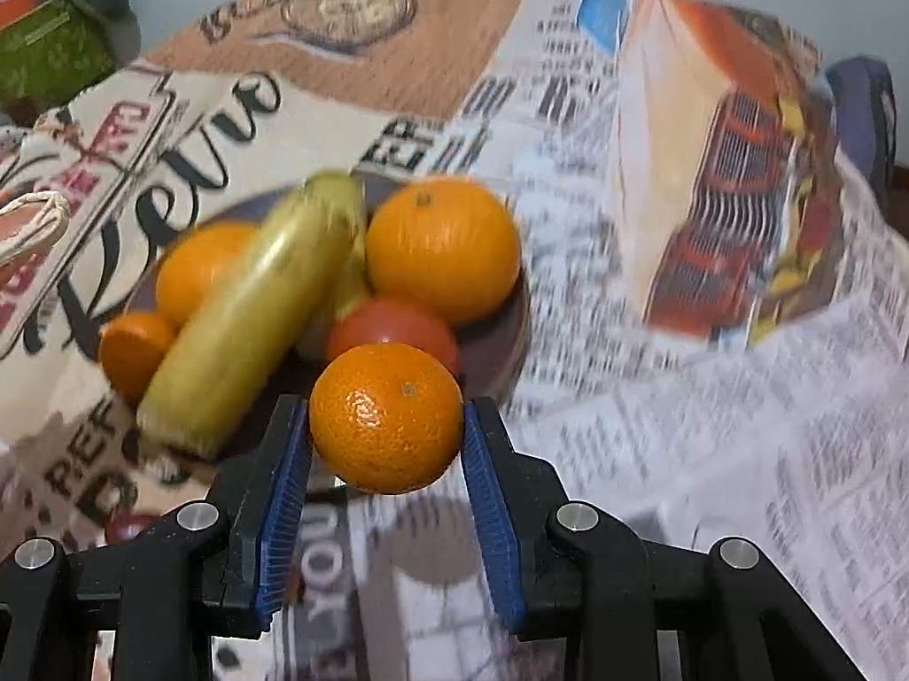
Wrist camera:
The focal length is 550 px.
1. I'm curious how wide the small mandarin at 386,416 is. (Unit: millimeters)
around 32 mm
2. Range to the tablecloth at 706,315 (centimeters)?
around 22.5 cm
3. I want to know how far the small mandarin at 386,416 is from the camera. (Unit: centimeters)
around 10.6 cm
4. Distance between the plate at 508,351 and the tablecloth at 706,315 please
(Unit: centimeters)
around 10.4 cm
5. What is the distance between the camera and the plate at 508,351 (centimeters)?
around 21.2 cm
